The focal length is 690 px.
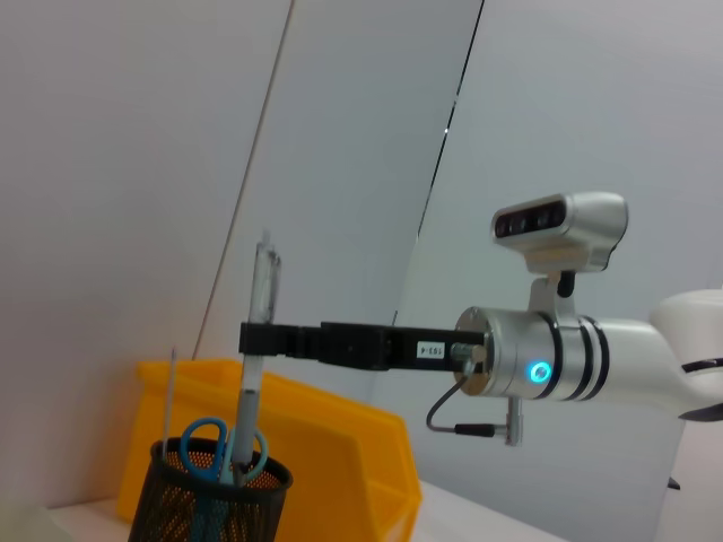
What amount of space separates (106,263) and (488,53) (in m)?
0.65

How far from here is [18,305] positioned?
452 mm

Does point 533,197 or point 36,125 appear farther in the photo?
point 533,197

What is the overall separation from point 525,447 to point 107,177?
0.65 m

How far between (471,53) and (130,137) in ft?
1.98

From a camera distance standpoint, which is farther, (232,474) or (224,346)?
(224,346)

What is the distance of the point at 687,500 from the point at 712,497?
78 mm

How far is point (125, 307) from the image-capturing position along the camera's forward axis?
0.53 meters

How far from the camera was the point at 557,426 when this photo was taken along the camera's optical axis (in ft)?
2.96

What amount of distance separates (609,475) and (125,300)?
0.66 m

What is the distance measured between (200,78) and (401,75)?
338 millimetres

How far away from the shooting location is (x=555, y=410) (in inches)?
35.53

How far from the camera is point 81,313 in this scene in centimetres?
49.7

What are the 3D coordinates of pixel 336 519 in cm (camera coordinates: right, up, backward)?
(-1.2, -16.9, -47.3)

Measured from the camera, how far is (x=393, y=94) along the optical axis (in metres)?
0.81

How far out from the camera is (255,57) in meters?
0.59

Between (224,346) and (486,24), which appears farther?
(486,24)

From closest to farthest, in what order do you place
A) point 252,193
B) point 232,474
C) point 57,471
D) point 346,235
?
point 232,474 → point 57,471 → point 252,193 → point 346,235

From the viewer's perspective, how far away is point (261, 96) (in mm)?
606

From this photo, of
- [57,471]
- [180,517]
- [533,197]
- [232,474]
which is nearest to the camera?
[180,517]

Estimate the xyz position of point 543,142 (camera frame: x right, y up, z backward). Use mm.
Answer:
(253, 175, -923)

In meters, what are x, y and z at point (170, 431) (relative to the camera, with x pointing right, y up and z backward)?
(-0.137, -0.118, -0.514)

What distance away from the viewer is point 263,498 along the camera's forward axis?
0.36 m
